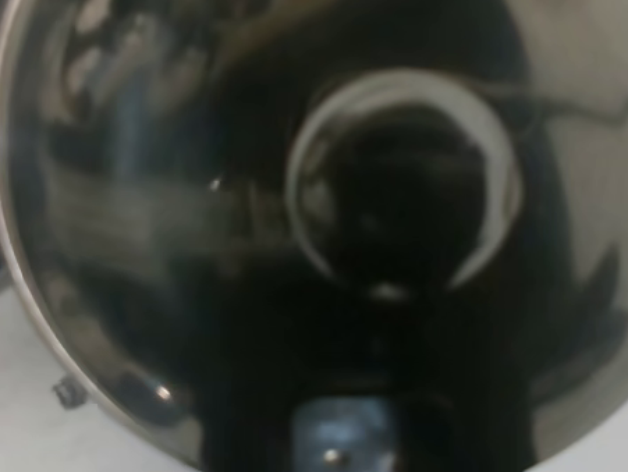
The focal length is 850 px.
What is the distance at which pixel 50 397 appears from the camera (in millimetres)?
201

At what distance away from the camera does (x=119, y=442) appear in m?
0.21

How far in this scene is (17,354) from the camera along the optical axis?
19.3 centimetres

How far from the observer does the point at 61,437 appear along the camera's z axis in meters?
0.21

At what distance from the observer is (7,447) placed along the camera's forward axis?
200 millimetres

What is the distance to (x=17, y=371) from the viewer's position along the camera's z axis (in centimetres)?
19.4
